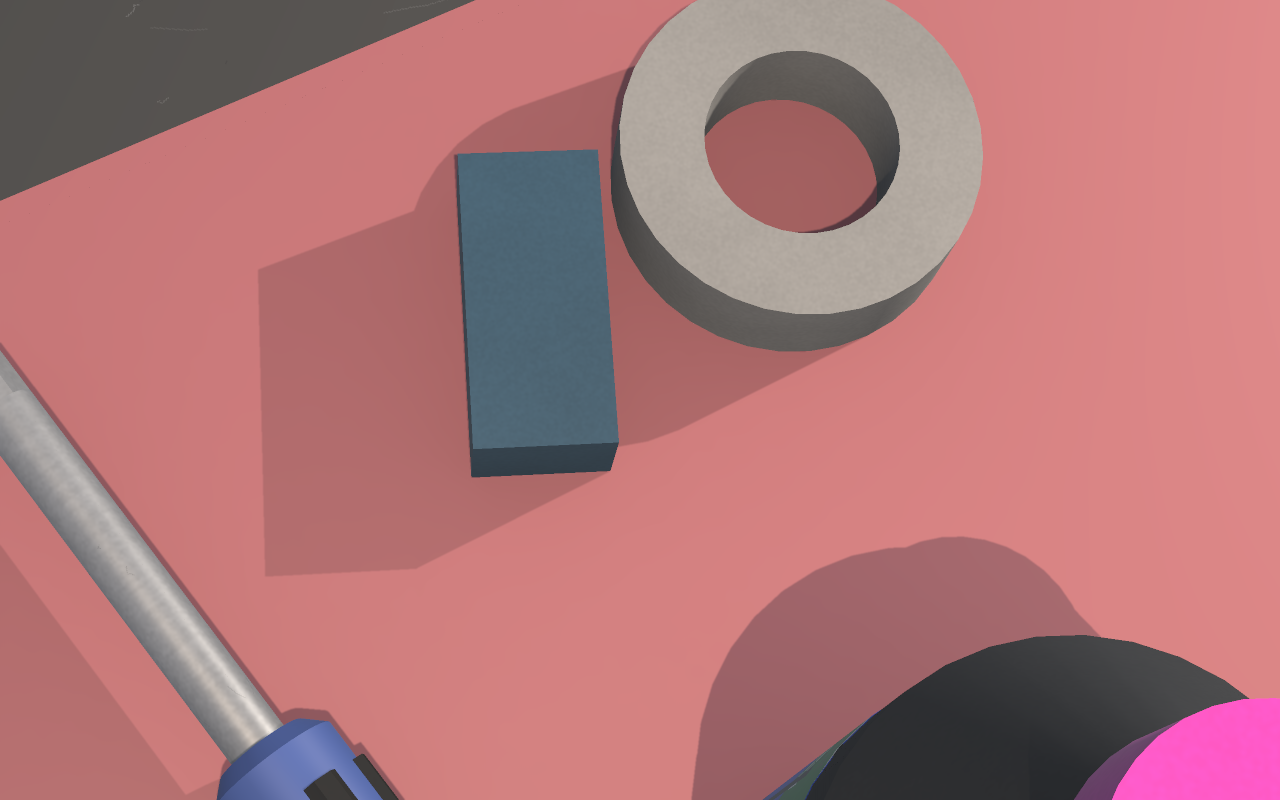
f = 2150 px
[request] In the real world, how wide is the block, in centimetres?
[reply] 2.3
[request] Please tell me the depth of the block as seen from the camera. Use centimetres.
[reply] 33.7
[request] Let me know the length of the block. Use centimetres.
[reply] 5.2
